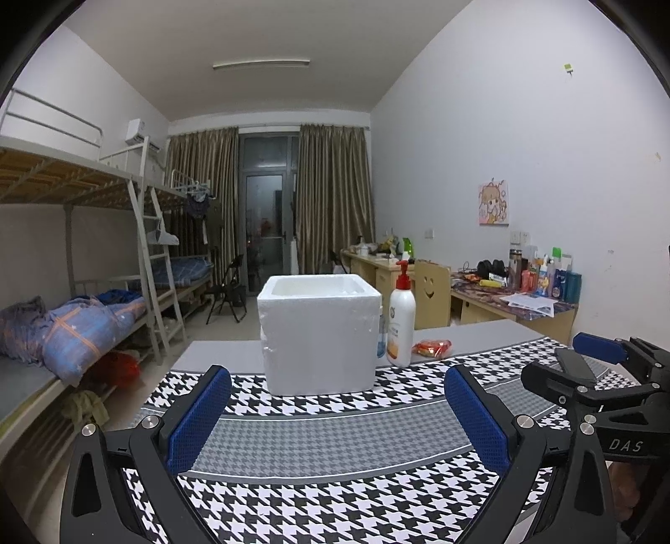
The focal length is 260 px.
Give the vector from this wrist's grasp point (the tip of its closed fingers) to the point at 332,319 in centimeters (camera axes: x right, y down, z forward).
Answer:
(-0.6, 0.4, 22.0)

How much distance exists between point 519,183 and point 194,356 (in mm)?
1754

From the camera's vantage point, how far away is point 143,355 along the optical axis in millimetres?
1601

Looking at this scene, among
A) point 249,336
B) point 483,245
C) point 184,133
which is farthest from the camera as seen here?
point 184,133

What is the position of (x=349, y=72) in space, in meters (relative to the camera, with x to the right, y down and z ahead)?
(0.152, -2.767, 2.385)

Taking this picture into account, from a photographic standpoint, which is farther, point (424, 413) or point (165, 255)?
point (165, 255)

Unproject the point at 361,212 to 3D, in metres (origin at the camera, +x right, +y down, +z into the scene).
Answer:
(0.373, -1.211, 3.839)

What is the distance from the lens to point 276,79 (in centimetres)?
245.9

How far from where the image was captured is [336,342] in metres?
0.360

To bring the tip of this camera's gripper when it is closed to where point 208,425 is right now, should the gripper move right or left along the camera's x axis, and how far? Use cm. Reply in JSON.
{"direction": "left", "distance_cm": 5.0}

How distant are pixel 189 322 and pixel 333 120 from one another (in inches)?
142.61

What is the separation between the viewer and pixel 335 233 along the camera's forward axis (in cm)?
383.6

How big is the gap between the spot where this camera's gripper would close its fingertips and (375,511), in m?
0.183

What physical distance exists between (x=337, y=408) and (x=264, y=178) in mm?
3994

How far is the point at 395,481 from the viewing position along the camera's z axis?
0.695 feet

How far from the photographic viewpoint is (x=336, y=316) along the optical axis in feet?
1.150

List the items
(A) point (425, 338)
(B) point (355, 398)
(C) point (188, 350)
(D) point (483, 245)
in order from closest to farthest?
(B) point (355, 398), (C) point (188, 350), (A) point (425, 338), (D) point (483, 245)

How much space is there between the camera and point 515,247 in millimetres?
1287

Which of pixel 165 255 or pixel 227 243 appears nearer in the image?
pixel 165 255

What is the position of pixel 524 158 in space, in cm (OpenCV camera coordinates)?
(111.7, -78.9, 107.7)

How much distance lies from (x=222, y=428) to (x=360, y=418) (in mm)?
188

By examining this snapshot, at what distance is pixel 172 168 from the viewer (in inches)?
122.95

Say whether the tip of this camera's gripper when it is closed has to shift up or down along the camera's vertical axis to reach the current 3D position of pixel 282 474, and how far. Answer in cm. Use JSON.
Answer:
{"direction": "down", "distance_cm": 16.3}

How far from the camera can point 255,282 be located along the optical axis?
3.946m

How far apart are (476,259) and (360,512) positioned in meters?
1.871

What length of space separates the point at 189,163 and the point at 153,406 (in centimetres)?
411.5

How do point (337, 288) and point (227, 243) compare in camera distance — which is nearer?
point (337, 288)
